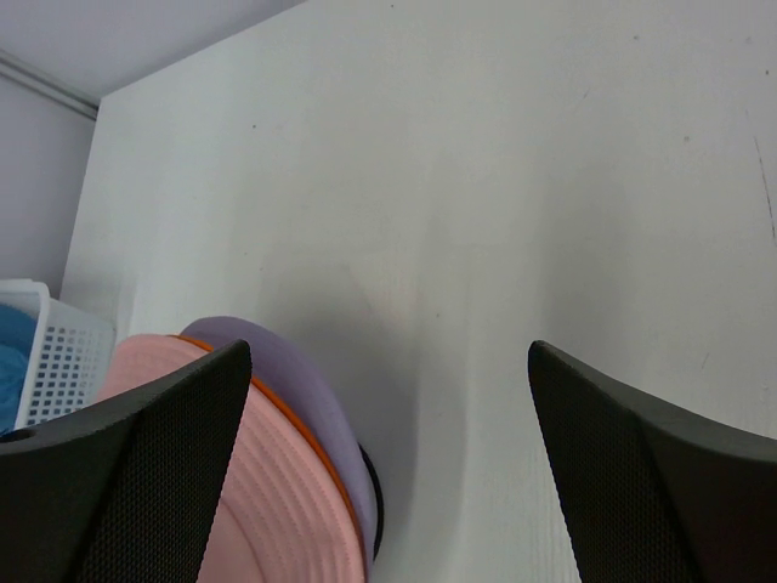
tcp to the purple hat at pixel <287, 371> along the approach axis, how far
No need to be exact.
About 6 centimeters, forward only.

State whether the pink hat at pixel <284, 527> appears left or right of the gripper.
It's left for the pink hat at pixel <284, 527>.

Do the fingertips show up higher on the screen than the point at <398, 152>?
No.

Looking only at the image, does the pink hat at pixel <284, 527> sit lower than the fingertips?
Yes.

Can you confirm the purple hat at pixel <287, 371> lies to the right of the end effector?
No.

